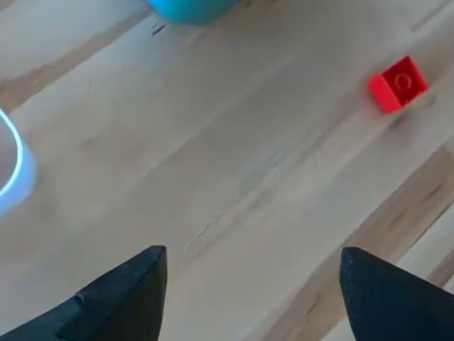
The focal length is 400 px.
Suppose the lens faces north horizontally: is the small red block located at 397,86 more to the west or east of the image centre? east
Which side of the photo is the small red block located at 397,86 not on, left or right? left
